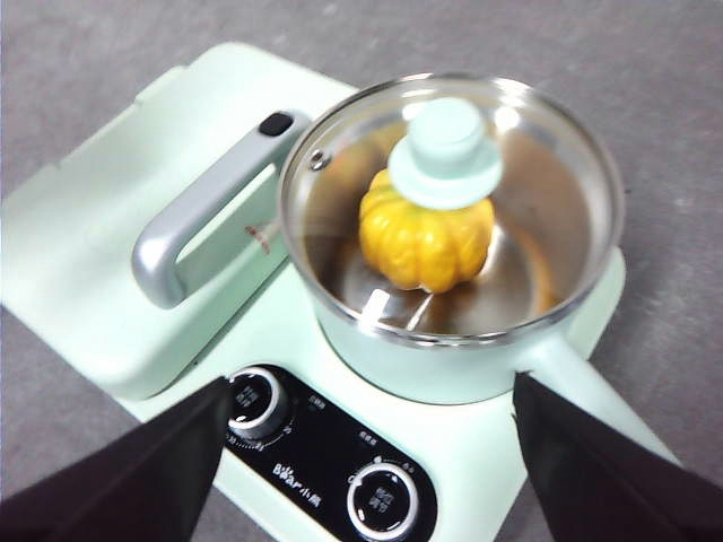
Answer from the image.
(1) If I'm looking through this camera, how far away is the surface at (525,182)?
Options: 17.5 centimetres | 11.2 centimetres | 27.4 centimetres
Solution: 27.4 centimetres
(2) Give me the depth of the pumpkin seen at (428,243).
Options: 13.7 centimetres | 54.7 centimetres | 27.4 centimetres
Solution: 27.4 centimetres
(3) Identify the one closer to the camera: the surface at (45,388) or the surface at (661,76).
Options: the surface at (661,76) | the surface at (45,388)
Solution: the surface at (45,388)
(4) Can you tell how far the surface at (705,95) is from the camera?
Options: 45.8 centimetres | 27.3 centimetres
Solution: 45.8 centimetres
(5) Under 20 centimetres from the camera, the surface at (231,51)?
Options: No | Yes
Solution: No
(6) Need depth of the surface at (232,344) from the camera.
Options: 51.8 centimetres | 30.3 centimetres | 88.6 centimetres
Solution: 30.3 centimetres
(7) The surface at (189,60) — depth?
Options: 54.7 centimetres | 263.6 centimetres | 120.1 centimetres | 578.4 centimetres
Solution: 54.7 centimetres
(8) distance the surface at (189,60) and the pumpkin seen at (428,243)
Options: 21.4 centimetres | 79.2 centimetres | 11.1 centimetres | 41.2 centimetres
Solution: 41.2 centimetres
